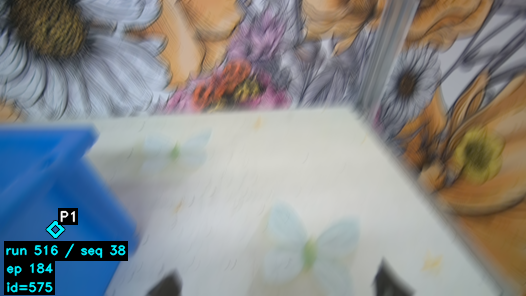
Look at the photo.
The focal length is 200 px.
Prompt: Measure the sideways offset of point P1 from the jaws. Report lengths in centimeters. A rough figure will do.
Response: left: 15 centimetres

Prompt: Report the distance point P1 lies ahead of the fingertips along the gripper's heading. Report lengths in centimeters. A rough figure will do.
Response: 4 centimetres

